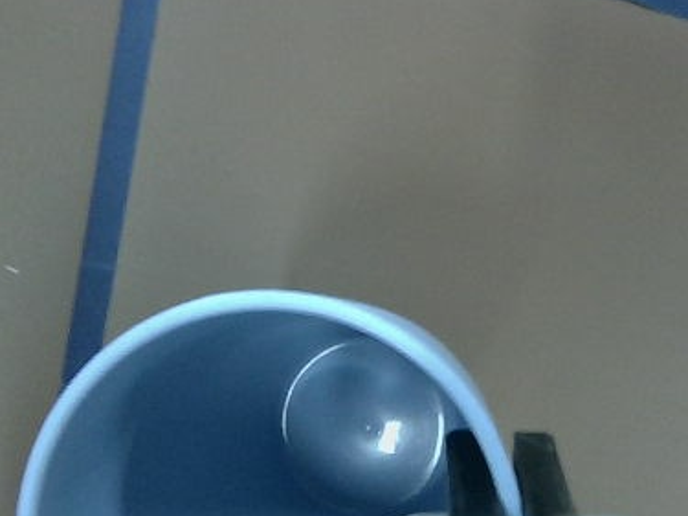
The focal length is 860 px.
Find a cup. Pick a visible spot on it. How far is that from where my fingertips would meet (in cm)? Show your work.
Where the fingertips would meet: pixel (502, 490), depth ~ 15.9 cm
Cup: pixel (206, 469), depth ~ 20.3 cm
Forward = object depth - fingertip depth = 20.3 - 15.9 = 4.4 cm
Right of the fingertips ~ -6.7 cm
Down from the fingertips ~ 0.6 cm
Total distance = sqrt(forward**2 + right**2 + down**2) = sqrt(4.4**2 + (-6.7)**2 + 0.6**2) = 8.0 cm
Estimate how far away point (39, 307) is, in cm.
24.5
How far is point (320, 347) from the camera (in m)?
0.24
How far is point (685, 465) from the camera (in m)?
0.29
